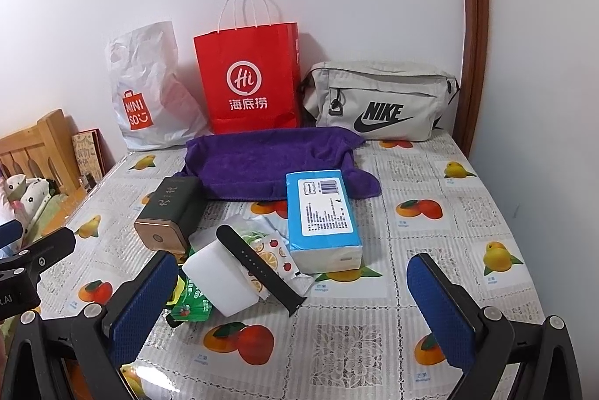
> Does moving the blue tissue pack a short way to the left in the image take it farther from the white sponge block located at 220,279?
No
> To correct an aim that landed on the white sponge block located at 220,279 when the blue tissue pack was the target, which way in the image should it move, left or right?
Right
